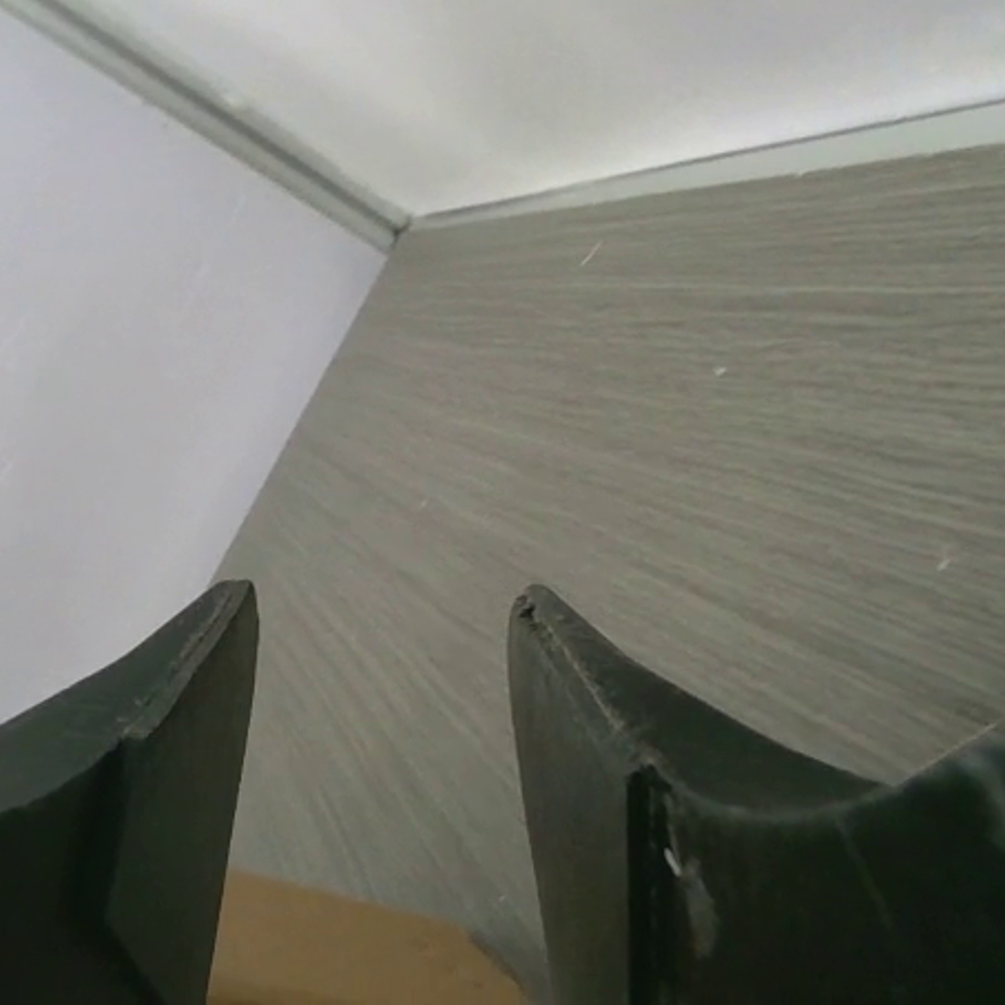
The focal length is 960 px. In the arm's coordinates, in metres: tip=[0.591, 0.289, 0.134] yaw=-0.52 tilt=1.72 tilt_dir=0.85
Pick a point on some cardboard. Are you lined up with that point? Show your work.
Cardboard: pixel (319, 948)
Where the gripper would land if lowered straight down: (829, 858)
Error right in the picture ≈ -0.093 m
Error up in the picture ≈ 0.001 m
Picture right, in the arm's axes = (cos(yaw), sin(yaw)) = (cos(-0.52), sin(-0.52)) = (0.868, -0.497)
Picture up, in the arm's axes = (-sin(yaw), cos(yaw)) = (0.497, 0.868)
Move = error right · picture right + error up · picture up = -0.093 · (0.868, -0.497) + 0.001 · (0.497, 0.868) = (-0.080, 0.047) m
Target = tip + move = (0.591, 0.289) + (-0.080, 0.047) = (0.511, 0.336) m
Distance to move = √((-0.080)² + 0.047²) = 0.093 m
Lined up (within 0.02 m)? 0.093 ≥ 0.02, so no
